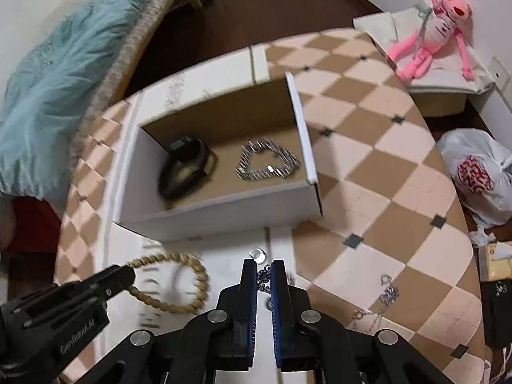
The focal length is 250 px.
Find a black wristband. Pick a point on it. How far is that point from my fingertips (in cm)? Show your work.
Where the fingertips would meet: at (264, 272), depth: about 12.9 cm
Black wristband: at (189, 149), depth: about 27.6 cm
Forward = object depth - fingertip depth = 27.6 - 12.9 = 14.7 cm
Right of the fingertips: about -8.6 cm
Down from the fingertips: about -9.8 cm
Straight-line distance = sqrt(forward^2 + right^2 + down^2) = sqrt(14.7^2 + (-8.6)^2 + (-9.8)^2) = 19.6 cm
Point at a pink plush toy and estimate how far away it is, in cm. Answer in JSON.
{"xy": [432, 38], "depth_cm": 49.4}
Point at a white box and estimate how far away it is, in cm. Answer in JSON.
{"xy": [227, 204], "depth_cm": 18.0}
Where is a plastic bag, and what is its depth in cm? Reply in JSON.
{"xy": [472, 166], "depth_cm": 42.1}
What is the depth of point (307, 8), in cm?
118.0
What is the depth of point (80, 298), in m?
0.131
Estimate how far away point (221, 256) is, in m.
0.235
